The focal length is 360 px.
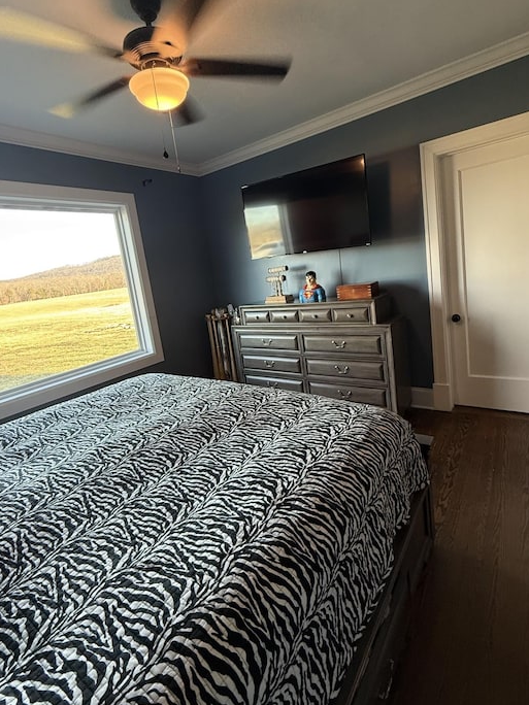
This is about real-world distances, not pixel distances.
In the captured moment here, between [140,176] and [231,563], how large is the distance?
348 centimetres

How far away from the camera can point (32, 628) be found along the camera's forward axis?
2.58ft

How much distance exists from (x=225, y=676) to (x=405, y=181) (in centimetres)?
309

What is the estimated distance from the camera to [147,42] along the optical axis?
141 cm

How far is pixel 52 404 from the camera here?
291cm

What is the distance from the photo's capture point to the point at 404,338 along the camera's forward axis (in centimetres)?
302

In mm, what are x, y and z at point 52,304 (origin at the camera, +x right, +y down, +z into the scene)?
(-1753, -411, 2966)

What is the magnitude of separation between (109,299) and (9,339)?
0.86 meters

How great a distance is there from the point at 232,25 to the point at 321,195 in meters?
1.45

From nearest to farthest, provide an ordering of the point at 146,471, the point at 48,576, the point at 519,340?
1. the point at 48,576
2. the point at 146,471
3. the point at 519,340

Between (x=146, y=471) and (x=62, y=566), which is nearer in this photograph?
(x=62, y=566)

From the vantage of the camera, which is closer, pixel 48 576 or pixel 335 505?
pixel 48 576

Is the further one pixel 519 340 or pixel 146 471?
pixel 519 340

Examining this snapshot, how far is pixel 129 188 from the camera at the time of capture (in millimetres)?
3266

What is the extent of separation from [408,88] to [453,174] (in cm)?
71

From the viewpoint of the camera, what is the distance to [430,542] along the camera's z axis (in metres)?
1.74

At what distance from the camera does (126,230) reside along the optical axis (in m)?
3.33

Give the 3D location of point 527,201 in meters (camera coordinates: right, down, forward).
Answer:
(1.81, -1.05, 2.44)

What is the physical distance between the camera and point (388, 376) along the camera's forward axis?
2.81 m

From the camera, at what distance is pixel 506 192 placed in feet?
8.18

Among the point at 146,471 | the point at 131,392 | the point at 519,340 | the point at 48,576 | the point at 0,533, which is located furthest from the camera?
the point at 519,340

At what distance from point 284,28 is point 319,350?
216 cm

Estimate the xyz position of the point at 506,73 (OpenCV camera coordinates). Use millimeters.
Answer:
(1596, -1845, 2257)
